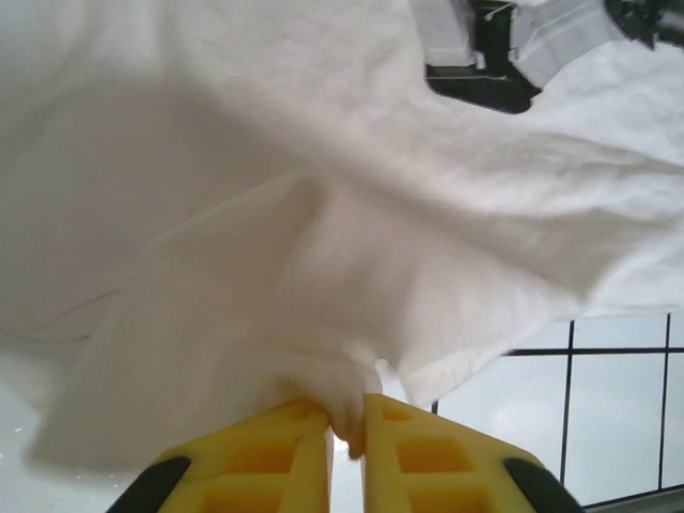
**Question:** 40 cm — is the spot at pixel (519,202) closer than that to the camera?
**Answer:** Yes

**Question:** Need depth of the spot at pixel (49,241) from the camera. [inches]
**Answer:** 6.0 in

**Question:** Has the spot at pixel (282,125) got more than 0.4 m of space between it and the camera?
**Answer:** No

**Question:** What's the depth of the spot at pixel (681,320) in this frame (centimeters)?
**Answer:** 30.3 cm

